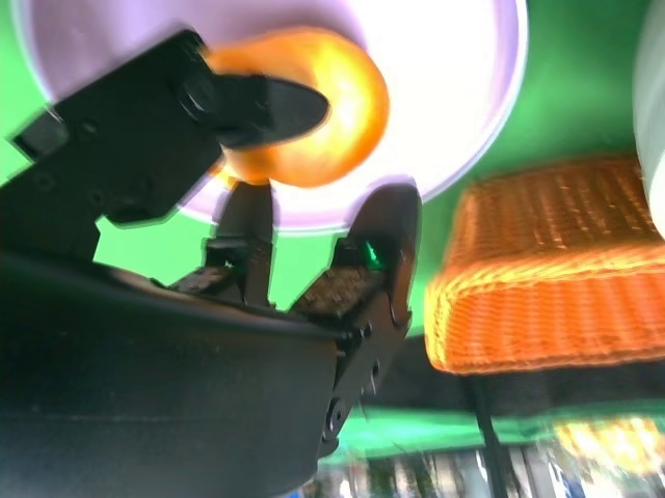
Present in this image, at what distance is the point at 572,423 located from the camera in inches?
31.58

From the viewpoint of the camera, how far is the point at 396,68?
7.14 inches

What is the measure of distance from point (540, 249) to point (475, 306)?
0.155 m

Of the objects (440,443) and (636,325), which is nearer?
(636,325)

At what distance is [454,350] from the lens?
331 millimetres

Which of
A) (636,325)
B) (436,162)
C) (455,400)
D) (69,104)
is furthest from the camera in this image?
(455,400)

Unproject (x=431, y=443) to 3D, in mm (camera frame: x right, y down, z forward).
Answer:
(204, 423, 867)

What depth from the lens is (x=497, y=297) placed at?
0.340m

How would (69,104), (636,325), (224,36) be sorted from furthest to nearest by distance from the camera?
(636,325) → (224,36) → (69,104)

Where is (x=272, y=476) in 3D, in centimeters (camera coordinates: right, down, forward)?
(-1.1, 3.9, 6.8)

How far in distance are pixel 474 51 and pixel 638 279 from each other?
0.273 metres

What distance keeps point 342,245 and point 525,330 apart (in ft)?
0.912

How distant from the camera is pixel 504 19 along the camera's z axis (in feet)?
0.528

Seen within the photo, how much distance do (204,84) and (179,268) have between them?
10.61 inches

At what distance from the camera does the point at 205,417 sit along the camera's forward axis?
0.056m

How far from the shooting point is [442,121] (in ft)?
0.672

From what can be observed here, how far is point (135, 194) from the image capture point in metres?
0.069

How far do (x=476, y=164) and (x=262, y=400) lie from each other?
0.217 meters

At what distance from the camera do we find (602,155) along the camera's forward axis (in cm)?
24.1

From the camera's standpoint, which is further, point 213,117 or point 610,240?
point 610,240

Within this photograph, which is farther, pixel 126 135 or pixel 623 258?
pixel 623 258

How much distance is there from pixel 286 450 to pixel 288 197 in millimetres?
181

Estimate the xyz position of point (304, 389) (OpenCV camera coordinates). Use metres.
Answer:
(-0.006, 0.025, 0.072)
